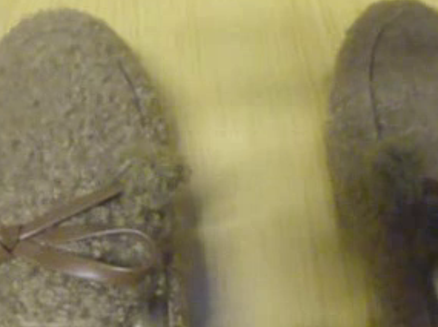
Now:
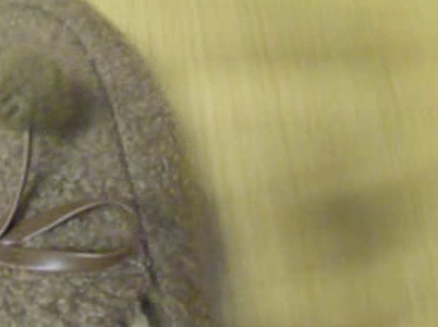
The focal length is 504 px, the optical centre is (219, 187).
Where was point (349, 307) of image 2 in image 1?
out of view
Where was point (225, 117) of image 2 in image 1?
out of view
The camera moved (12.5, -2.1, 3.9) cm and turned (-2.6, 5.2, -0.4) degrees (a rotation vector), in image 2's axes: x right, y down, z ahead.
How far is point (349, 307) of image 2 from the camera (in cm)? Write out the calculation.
Match in image 1: out of view, so can't triangulate
Estimated depth ≈ 18.8 cm
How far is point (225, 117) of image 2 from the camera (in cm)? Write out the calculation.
Match in image 1: out of view, so can't triangulate
Estimated depth ≈ 20.2 cm
